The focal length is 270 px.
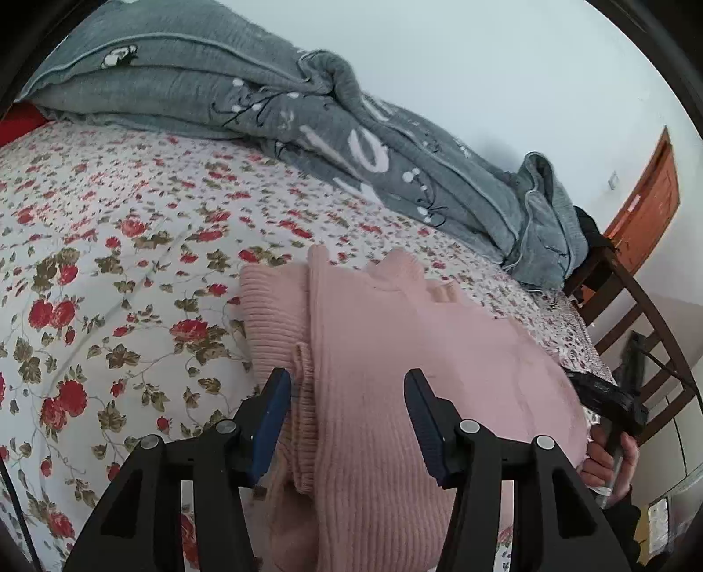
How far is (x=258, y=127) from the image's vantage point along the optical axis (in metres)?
0.37

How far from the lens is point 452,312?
27.3 cm

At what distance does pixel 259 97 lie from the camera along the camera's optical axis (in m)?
0.33

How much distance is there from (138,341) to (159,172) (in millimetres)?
246

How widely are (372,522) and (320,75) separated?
1.963 feet

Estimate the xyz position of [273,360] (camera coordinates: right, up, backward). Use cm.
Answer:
(-3.7, -2.7, -13.1)

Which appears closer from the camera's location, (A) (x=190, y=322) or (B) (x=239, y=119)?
(A) (x=190, y=322)

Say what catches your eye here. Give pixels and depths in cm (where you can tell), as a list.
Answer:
- pink sweater (395, 352): 16.6 cm
- grey blanket (351, 132): 39.6 cm
- floral bedsheet (110, 264)

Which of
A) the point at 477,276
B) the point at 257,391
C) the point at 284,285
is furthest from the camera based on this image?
the point at 477,276

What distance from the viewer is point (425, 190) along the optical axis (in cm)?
48.4

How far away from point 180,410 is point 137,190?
236 millimetres

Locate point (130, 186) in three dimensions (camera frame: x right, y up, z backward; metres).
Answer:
(-0.231, 0.127, -0.198)

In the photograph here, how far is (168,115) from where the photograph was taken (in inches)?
11.93

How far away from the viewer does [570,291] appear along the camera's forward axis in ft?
2.38

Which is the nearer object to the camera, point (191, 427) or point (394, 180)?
point (191, 427)

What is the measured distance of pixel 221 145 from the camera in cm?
37.9

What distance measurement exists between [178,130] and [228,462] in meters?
0.52

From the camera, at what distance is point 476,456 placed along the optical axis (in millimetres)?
61
